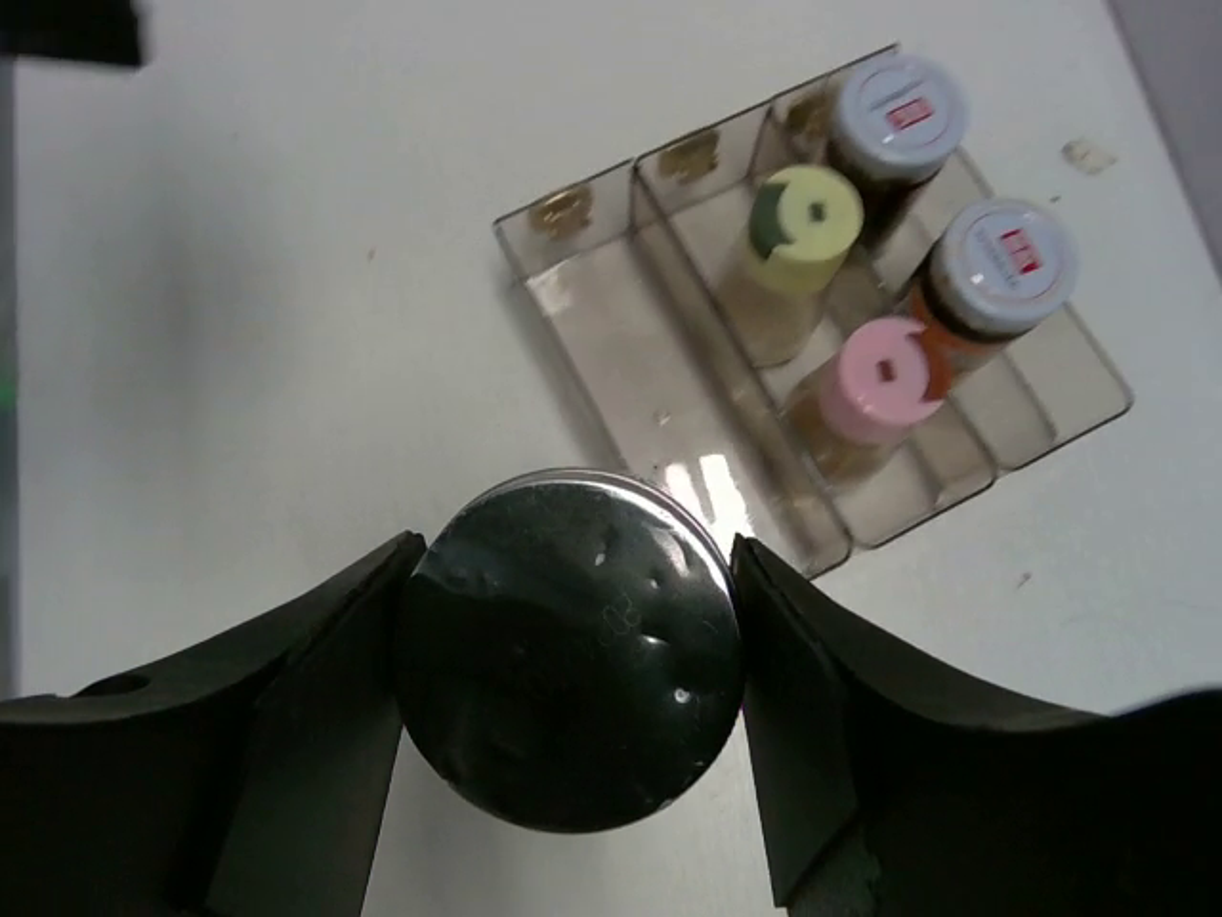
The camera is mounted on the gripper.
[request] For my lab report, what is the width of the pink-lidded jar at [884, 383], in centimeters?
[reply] roughly 4.4 centimetres
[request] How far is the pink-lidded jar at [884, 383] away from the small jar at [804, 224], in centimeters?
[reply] roughly 7.8 centimetres
